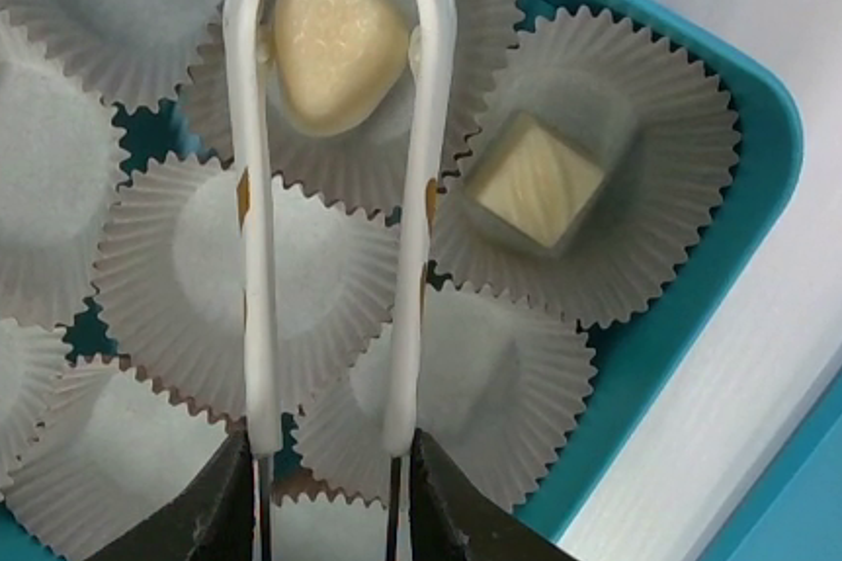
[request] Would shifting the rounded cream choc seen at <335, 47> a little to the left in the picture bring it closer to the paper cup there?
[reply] No
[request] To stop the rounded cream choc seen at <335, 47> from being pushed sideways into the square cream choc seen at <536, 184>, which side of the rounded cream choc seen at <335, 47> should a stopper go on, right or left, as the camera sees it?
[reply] Right
